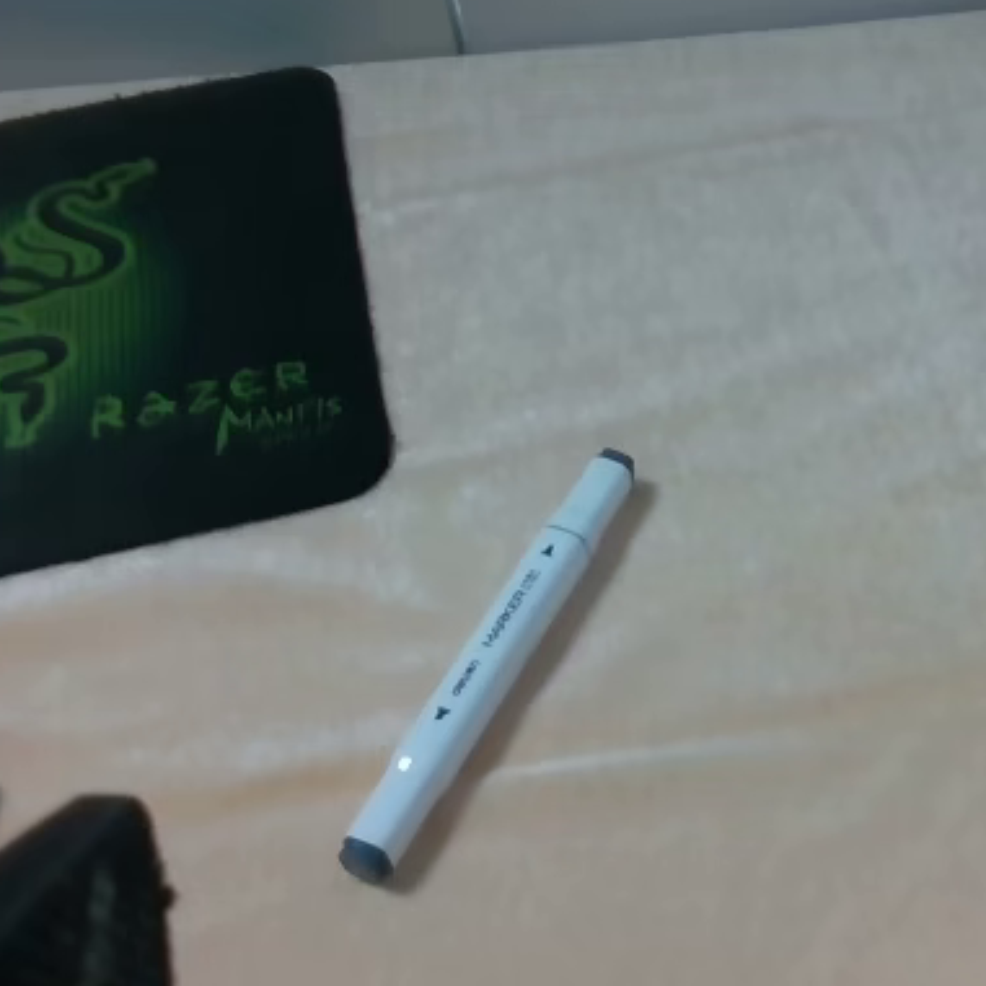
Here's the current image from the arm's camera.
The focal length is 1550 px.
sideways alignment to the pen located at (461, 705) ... Left 2.6 inches
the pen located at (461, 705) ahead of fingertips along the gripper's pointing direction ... 10.4 inches
